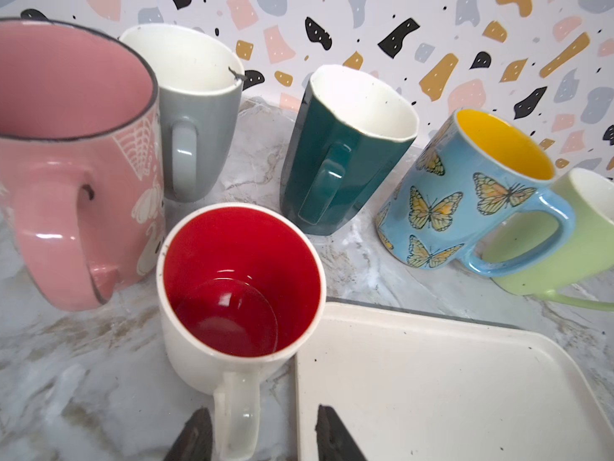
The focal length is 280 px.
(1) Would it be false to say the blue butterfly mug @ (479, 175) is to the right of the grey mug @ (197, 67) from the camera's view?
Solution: No.
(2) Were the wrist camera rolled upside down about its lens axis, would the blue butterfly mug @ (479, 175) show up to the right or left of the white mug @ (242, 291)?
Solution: Left.
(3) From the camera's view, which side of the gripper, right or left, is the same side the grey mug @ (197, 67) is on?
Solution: Left.
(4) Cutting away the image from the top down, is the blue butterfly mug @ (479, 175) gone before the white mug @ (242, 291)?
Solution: Yes.
